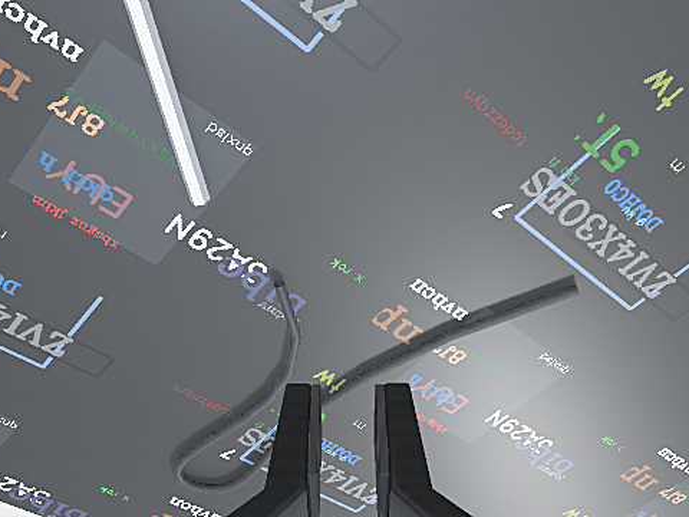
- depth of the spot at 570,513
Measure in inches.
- 13.8 in, roughly.
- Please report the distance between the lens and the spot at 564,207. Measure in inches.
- Approximately 9.6 in.
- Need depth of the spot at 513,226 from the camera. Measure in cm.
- The camera is 24.6 cm from the spot at 513,226.
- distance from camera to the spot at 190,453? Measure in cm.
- About 30.0 cm.
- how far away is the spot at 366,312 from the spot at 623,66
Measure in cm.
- Straight line: 12.0 cm.
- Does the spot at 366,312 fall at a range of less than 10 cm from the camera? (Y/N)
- N
